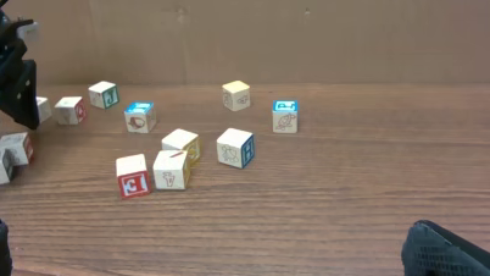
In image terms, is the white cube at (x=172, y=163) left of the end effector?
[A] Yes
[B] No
A

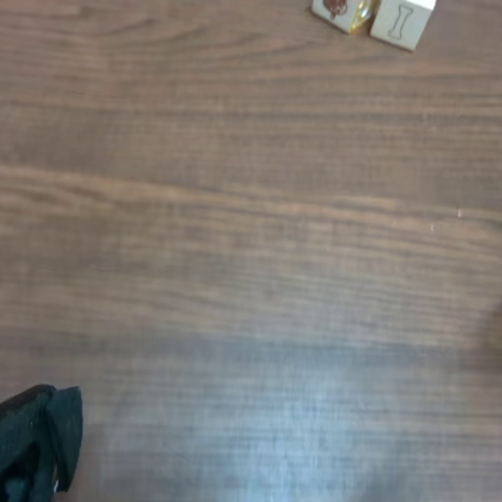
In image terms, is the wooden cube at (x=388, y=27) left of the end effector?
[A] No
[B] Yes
A

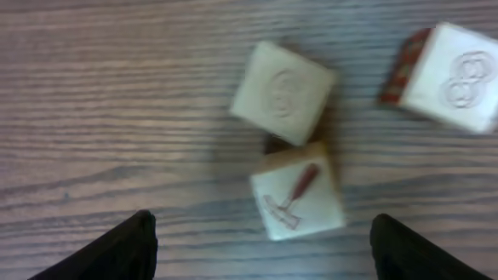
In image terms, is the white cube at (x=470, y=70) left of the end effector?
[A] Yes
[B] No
B

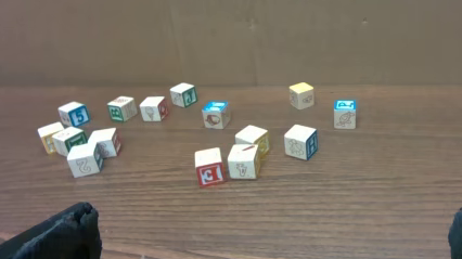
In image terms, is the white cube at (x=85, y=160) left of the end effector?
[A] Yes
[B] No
A

